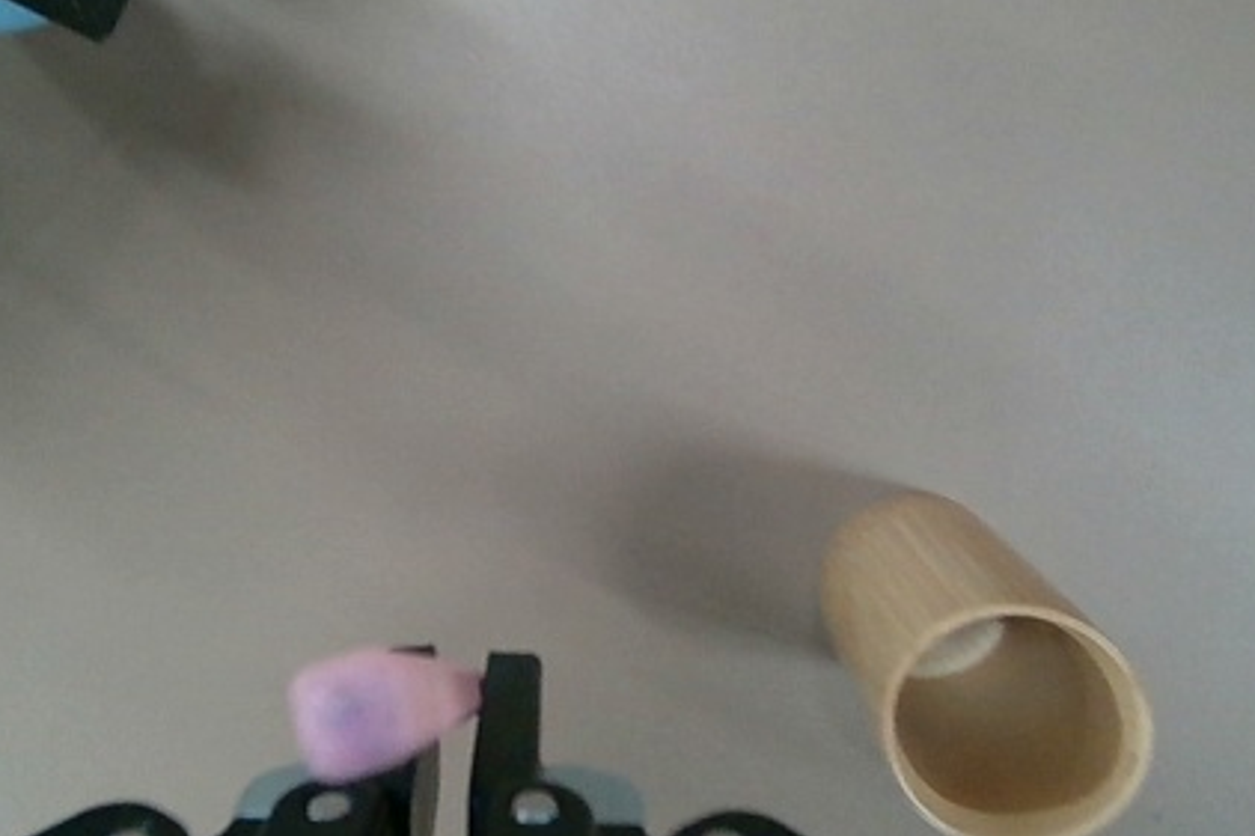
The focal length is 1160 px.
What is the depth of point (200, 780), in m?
0.509
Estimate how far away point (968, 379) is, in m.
0.467
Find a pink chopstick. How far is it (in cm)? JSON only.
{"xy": [382, 709], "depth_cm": 13.3}
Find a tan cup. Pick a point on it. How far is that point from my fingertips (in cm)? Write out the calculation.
Where the fingertips would meet: pixel (467, 724), depth ~ 16.4 cm
Tan cup: pixel (997, 697), depth ~ 43.7 cm
Ahead = object depth - fingertip depth = 43.7 - 16.4 = 27.3 cm
Right of the fingertips ~ 18.4 cm
Down from the fingertips ~ 9.0 cm
Straight-line distance = sqrt(ahead**2 + right**2 + down**2) = sqrt(27.3**2 + 18.4**2 + 9.0**2) = 34.1 cm
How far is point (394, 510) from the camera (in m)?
0.489
